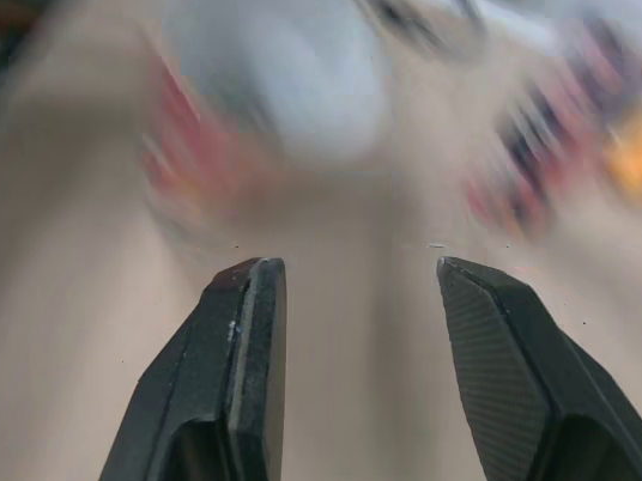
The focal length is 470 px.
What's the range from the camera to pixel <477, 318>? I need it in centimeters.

8.0 cm

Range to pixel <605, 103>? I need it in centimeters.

26.9 cm

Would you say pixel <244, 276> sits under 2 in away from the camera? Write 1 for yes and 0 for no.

0

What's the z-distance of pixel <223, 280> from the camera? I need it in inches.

3.1 in

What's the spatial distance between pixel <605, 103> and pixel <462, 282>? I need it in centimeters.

24.6 cm

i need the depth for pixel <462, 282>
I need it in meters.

0.087 m

